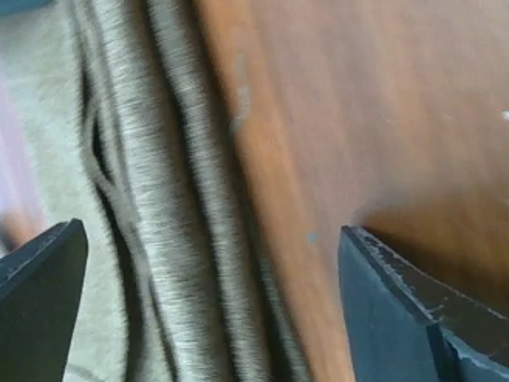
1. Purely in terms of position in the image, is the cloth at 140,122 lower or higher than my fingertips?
higher
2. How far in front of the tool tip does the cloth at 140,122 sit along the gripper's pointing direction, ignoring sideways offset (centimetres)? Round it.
4
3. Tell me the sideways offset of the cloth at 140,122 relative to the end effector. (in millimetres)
23 left
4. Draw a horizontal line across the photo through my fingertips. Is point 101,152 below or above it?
above
